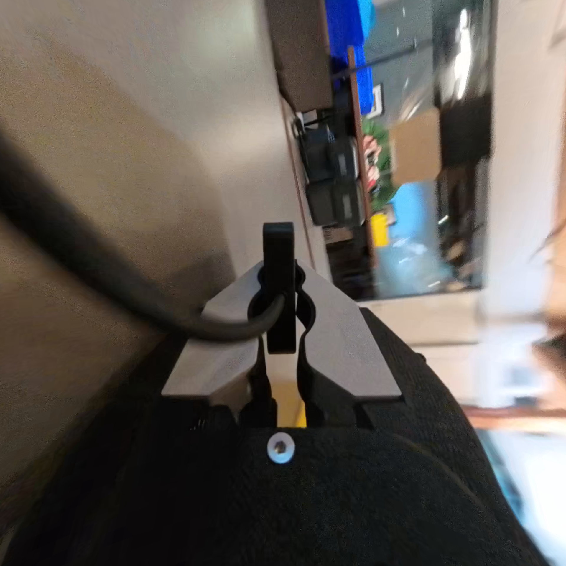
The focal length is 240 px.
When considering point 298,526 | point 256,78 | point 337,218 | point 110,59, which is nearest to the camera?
point 298,526

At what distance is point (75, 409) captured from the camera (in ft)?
0.212

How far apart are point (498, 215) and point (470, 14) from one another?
7.450 feet

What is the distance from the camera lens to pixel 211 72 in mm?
151

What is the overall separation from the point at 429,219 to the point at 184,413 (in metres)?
4.071

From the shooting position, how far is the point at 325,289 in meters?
0.106

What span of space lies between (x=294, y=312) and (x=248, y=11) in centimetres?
30.8

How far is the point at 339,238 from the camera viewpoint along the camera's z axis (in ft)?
12.971

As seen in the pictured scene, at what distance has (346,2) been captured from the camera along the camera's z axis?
4.108 ft

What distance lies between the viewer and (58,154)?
0.220ft

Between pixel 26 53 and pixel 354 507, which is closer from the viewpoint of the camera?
pixel 354 507

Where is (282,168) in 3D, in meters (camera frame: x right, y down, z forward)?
(0.000, -0.138, 0.288)

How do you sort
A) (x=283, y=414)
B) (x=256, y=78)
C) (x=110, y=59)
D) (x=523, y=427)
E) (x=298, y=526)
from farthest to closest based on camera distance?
(x=523, y=427) → (x=256, y=78) → (x=283, y=414) → (x=110, y=59) → (x=298, y=526)

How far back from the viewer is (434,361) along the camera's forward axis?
13.519 ft

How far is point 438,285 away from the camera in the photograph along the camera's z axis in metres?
3.702

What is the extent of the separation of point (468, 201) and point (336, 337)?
414.5cm

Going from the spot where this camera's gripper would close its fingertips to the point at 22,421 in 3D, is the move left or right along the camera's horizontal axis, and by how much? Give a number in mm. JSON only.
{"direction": "left", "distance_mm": 60}

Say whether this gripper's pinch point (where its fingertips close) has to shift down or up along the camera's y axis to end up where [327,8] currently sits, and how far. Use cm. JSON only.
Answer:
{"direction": "up", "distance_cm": 148.4}

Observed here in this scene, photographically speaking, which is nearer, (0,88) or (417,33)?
(0,88)

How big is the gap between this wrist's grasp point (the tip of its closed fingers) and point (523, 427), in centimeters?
408.0

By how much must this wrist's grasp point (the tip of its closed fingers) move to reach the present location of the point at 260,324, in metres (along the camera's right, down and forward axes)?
(-0.007, 0.028, -0.071)

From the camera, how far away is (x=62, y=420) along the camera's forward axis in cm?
6.2

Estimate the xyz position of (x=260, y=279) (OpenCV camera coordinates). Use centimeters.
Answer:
(-1.1, -0.1, 11.4)

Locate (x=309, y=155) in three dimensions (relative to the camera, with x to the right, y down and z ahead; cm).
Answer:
(4.5, -21.3, 39.6)

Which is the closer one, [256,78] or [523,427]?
[256,78]

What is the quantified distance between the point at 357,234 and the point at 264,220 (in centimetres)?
148.1

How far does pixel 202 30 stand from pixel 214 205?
0.110 metres
